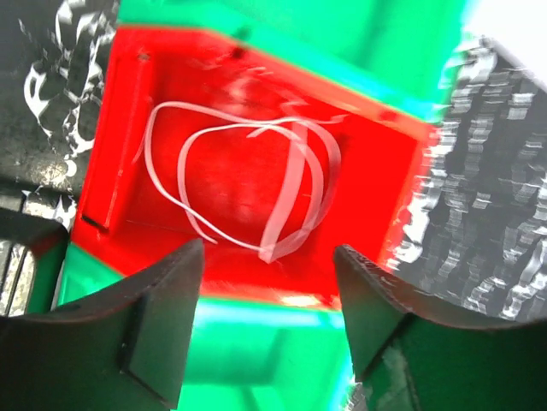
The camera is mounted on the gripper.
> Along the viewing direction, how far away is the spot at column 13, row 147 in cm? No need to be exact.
19 cm
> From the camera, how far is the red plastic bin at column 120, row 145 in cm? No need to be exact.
17 cm
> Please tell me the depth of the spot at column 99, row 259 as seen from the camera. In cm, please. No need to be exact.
17 cm
